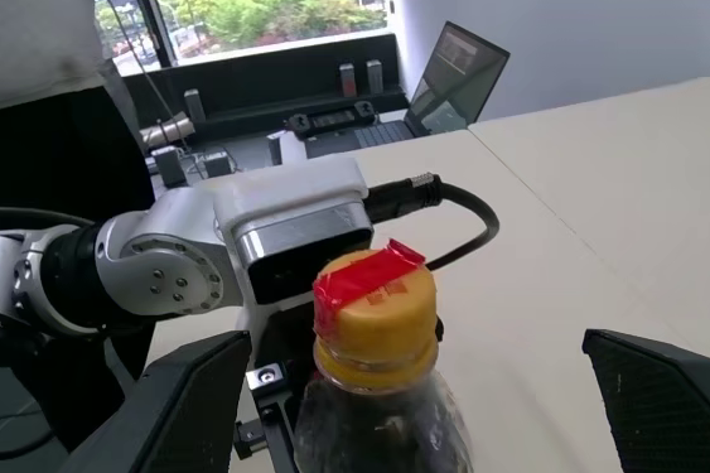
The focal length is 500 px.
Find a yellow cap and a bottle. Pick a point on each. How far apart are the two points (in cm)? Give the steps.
Yellow cap: at (378, 346), depth ~ 10.2 cm
Bottle: at (381, 453), depth ~ 12.0 cm
Difference in the image plane ~ 2.8 cm
Depth difference = 12.0 - 10.2 = 1.8 cm
Straight-line distance = sqrt(difference in the image plane**2 + depth difference**2) = sqrt(2.8**2 + 1.8**2) = 3.3 cm
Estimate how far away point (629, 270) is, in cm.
42.7
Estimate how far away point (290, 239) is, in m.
0.137
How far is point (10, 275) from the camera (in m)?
0.275
